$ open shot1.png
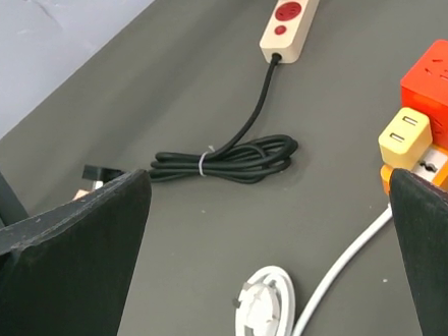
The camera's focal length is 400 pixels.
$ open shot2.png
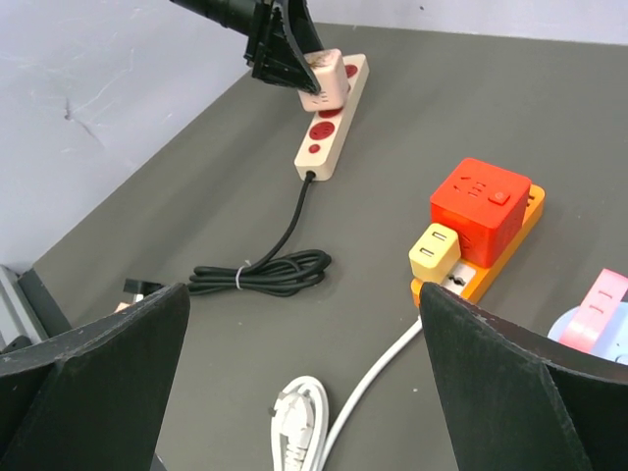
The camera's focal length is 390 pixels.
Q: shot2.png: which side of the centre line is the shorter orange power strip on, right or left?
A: Right.
